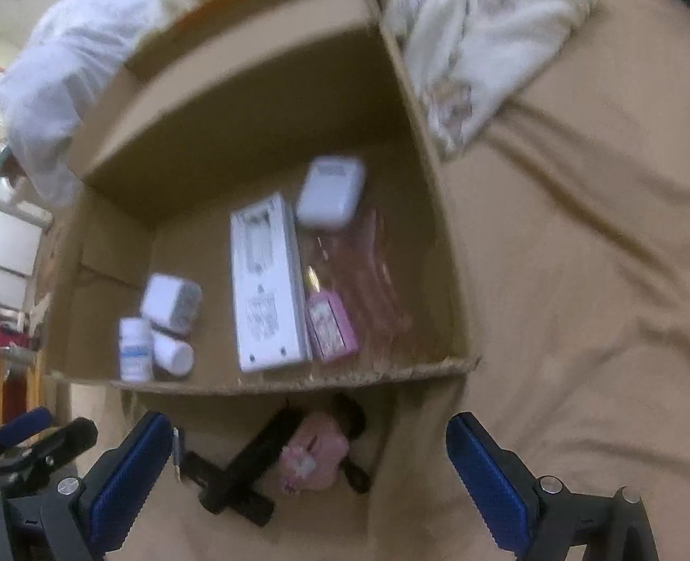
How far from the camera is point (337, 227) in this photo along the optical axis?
0.712 ft

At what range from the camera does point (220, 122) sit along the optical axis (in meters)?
0.207

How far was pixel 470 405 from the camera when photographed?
160mm

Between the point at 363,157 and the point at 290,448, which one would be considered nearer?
the point at 290,448

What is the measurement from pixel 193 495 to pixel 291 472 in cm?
10.3

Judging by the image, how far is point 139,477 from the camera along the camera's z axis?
6.8 cm

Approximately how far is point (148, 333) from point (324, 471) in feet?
0.536

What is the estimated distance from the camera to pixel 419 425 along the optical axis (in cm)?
16.5

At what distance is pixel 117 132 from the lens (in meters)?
0.231

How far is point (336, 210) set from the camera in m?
0.213

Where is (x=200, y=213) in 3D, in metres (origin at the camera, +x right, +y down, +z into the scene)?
(-0.136, -0.067, 0.290)

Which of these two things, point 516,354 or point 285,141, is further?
point 285,141

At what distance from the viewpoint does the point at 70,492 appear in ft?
0.146

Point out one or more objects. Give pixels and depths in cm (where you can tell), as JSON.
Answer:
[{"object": "long white remote", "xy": [263, 282], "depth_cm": 21.1}, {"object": "tan bedsheet", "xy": [582, 271], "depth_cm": 16.0}, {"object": "open cardboard box", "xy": [443, 249]}]

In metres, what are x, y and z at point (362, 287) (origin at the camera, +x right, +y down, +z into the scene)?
(0.011, 0.004, 0.203)

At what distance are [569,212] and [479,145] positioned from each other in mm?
82

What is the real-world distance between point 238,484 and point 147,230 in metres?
0.267

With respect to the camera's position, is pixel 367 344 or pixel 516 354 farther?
pixel 367 344
